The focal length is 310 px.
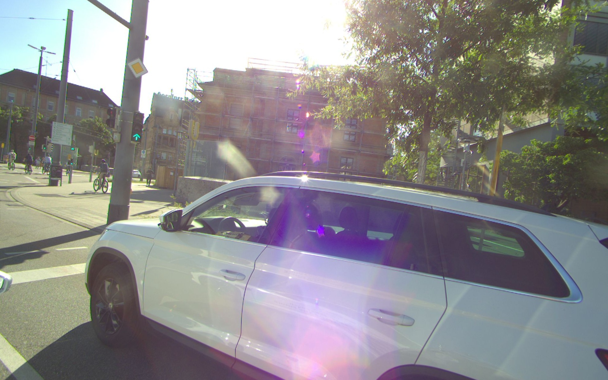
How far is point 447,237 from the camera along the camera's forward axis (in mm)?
1598

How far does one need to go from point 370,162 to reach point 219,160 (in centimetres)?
1611

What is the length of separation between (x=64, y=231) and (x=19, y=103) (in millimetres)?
84818

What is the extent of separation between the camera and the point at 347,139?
31769 millimetres

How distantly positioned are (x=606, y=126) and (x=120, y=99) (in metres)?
10.1

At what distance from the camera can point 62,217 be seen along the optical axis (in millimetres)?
9439

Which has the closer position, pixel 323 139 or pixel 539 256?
pixel 539 256

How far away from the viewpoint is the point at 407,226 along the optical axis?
1.83 meters

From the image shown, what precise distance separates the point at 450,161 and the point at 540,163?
13228 millimetres

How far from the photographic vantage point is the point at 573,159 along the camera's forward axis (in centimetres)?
1684

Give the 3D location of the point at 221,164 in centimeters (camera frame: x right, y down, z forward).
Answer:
(-652, -251, 2417)

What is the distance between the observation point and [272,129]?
32488mm

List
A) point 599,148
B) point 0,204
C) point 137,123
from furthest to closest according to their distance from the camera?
point 599,148, point 0,204, point 137,123

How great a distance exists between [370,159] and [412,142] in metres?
28.9

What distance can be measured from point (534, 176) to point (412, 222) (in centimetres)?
2238

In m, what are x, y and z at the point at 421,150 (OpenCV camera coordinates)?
(1.73, -0.69, 4.64)

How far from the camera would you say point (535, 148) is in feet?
64.2

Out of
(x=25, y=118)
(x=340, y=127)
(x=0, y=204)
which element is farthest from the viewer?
(x=25, y=118)

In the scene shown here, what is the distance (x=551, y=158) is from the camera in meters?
18.0

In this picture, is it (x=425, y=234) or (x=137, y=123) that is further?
(x=137, y=123)

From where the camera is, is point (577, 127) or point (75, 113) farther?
point (75, 113)

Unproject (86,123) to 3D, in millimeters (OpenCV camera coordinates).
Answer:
(-47643, -15709, 68076)

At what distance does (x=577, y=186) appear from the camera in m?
16.6
